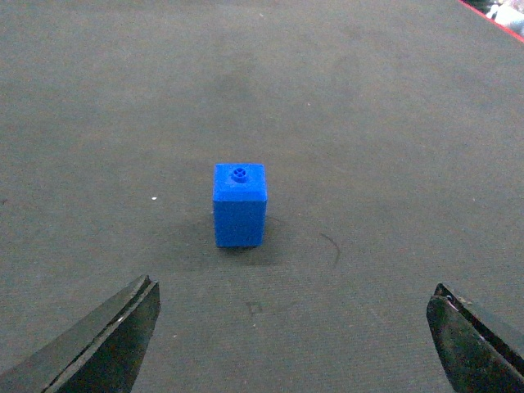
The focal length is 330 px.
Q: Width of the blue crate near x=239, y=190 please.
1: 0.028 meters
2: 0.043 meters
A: 2: 0.043 meters
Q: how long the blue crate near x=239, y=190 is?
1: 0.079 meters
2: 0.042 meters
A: 1: 0.079 meters
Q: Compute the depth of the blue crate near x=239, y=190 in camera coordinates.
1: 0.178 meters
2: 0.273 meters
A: 2: 0.273 meters
